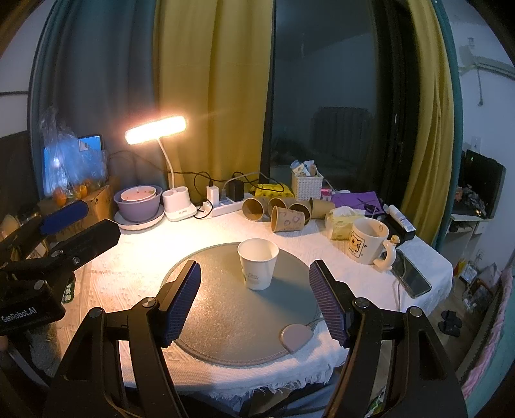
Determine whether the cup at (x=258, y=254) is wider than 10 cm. No.
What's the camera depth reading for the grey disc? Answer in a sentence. That's 28.6 cm.
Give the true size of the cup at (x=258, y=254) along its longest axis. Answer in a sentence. It comes to about 9.9 cm.
